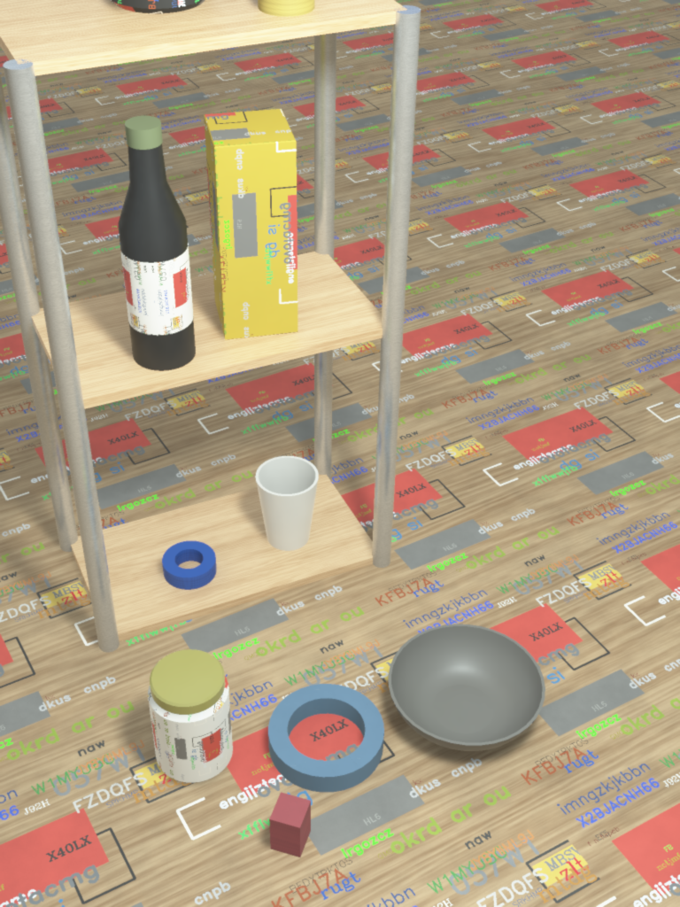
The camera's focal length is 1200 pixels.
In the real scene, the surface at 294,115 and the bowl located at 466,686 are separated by 1.48m, point to point.
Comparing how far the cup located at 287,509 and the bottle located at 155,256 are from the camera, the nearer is the bottle.
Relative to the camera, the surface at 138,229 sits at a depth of 1.03m.
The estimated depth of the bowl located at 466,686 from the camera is 1.24m.
